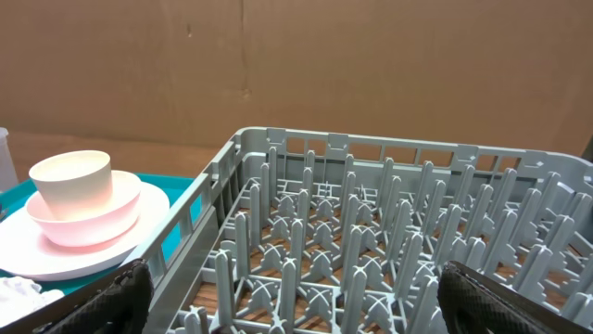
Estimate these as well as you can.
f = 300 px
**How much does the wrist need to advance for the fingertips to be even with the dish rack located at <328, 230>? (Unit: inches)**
The dish rack located at <328, 230> lies ahead of the gripper tips, along the gripper axis, by 8.8 in.

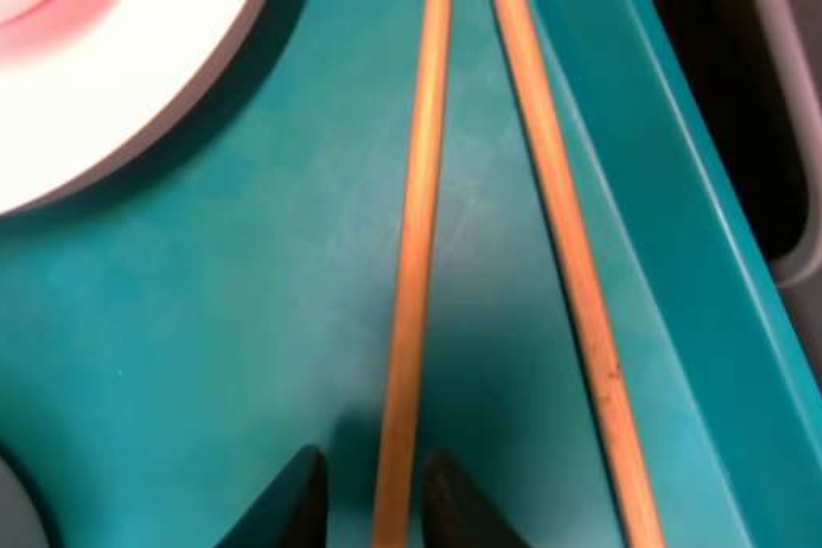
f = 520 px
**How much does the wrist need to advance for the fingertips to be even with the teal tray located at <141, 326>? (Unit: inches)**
The teal tray located at <141, 326> lies ahead of the gripper tips, along the gripper axis, by 1.6 in.

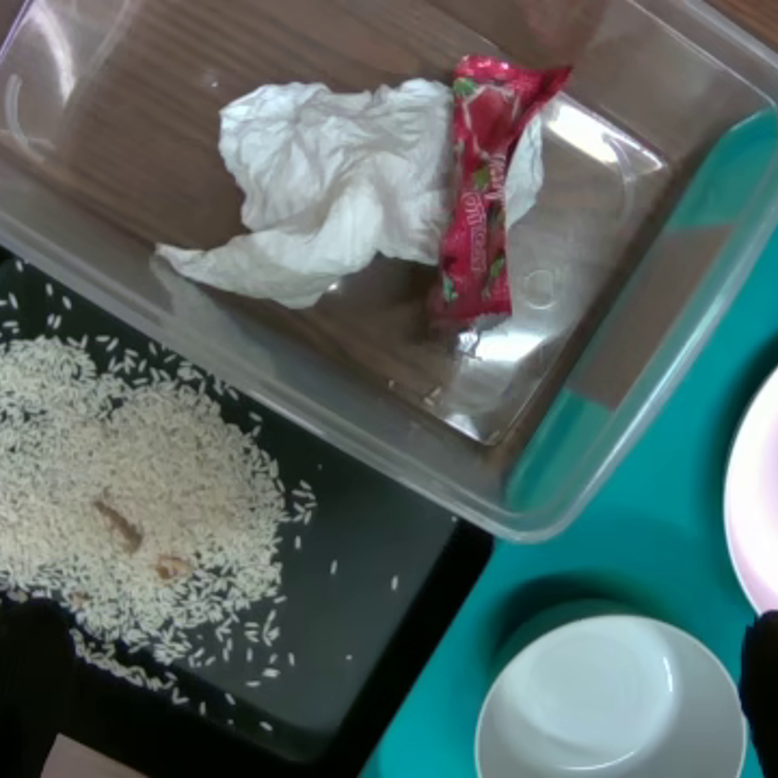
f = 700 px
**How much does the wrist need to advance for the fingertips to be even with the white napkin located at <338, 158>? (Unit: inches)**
The white napkin located at <338, 158> lies ahead of the gripper tips, along the gripper axis, by 9.0 in.

